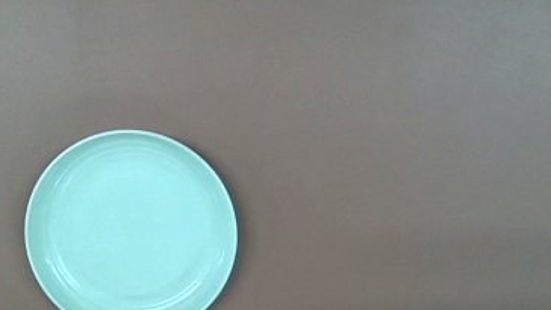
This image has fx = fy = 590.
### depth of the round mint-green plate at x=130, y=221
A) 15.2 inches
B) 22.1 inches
B

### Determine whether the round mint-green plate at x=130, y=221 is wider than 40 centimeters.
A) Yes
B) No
B

